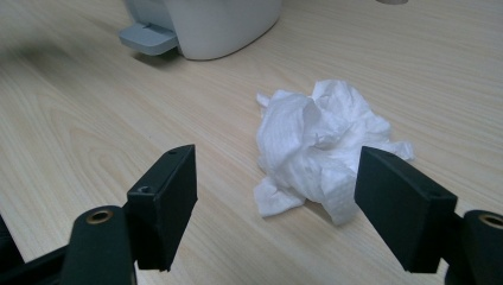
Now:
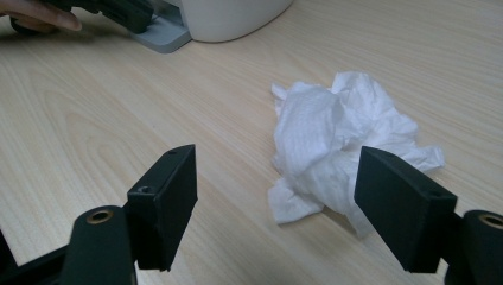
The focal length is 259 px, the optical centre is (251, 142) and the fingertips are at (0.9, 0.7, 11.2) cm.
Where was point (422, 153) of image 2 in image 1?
[392, 148]
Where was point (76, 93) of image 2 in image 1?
[79, 110]
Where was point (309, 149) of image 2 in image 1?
[284, 144]
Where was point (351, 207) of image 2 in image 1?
[325, 194]
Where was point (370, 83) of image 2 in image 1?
[348, 89]
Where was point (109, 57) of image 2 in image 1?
[109, 77]
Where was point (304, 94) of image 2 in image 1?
[283, 99]
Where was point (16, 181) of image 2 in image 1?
[24, 190]
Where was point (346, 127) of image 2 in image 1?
[323, 127]
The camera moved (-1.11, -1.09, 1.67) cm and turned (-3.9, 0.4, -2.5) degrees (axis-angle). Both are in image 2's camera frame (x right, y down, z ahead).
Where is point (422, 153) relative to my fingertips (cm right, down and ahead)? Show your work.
In image 1: (392, 148)
Lens distortion: small
Without the rotation = (392, 148) rotated by (3.9, -0.4, 2.5) degrees = (390, 136)
Disparity in x = 390 − 422 = -32 px
Pixels from centre = 390 − 251 = 139 px
Depth = (focal length × move right − pixels from centre × move ahead) / disparity = (259 × (-1.11) − 139 × 1.67) / (-32) = (-287.49 − 232.13) / (-32) = -519.62 / (-32) = 16.2 cm
Right of the camera ≈ 10.9 cm
Down from the camera ≈ 0.7 cm
Offset = (right, down, depth) − fingertips = (10.9, 0.7, 16.2) − (0.9, 0.7, 11.2) = (10.0, 0.0, 5.0) cm
If I closed now, would that point be between the fingertips? no
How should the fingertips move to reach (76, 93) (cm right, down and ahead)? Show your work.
In image 1: (79, 110)
Lens distortion: small
Without the rotation = (79, 110) rotated by (3.9, -0.4, 2.5) degrees = (76, 84)
Disparity in y = 84 − 93 = -9 px, too small to triangulate
Estimated depth ≈ 22.8 cm
Right of the camera = (x − centre x) × depth / focal length = (76 − 251) × 22.8 / 259 = -15.4 cm
Down from the camera = (y − centre y) × depth / focal length = (93 − 142) × 22.8 / 259 = -4.3 cm
Offset = (right, down, depth) − fingertips = (-15.4, -4.3, 22.8) − (0.9, 0.7, 11.2) = (-16.3, -5.0, 11.6) cm
If I closed now, would that point be between the fingertips? no
